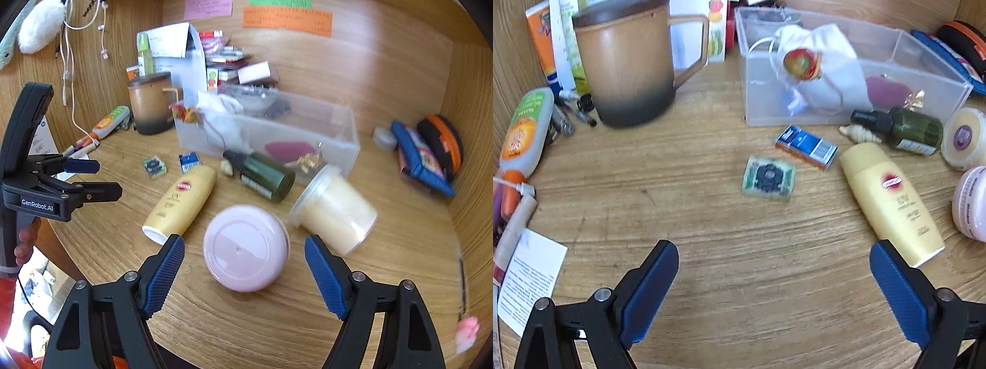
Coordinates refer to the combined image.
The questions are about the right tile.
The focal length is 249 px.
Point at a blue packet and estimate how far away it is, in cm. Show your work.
Position in the image: (807, 148)
Opposite edges: (781, 134), (833, 159)
Size in the image = sqrt((833 - 781)^2 + (159 - 134)^2) = 58 px
Physical size ≈ 4.8 cm
Depth = focal length * physical size / size in the image = 249 * 4.8 / 58 = 20.6 cm
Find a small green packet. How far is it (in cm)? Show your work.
Position in the image: (771, 178)
Opposite edges: (744, 173), (794, 181)
Size in the image = sqrt((794 - 744)^2 + (181 - 173)^2) = 51 px
Physical size ≈ 3.5 cm
Depth = focal length * physical size / size in the image = 249 * 3.5 / 51 = 17.1 cm
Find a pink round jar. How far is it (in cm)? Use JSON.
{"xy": [981, 202], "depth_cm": 13.7}
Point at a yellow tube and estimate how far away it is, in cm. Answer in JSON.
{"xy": [892, 200], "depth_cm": 15.3}
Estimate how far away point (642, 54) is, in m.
0.159
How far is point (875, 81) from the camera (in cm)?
19.9
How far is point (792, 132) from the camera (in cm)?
21.2
